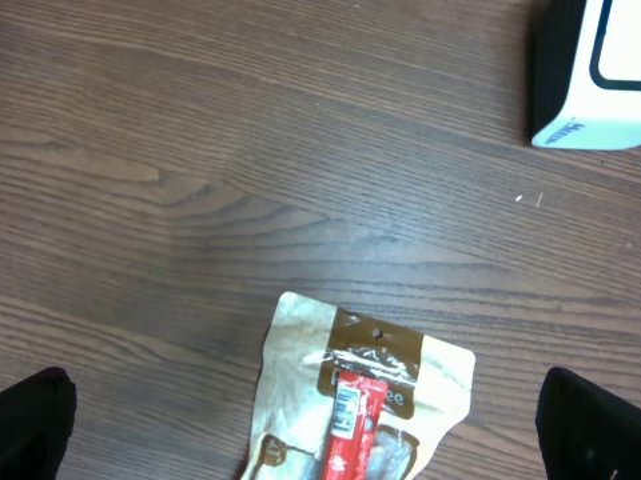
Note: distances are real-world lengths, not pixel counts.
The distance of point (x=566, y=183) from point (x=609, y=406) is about 32.2 centimetres.
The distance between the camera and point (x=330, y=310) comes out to 33.1 centimetres.
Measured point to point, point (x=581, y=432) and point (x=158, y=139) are 32.4 centimetres apart.
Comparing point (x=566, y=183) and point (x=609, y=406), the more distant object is point (x=566, y=183).
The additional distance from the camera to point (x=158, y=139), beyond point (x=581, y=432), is 25.2 centimetres.
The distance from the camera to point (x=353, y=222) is 33.7 centimetres.
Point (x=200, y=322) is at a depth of 32.3 centimetres.
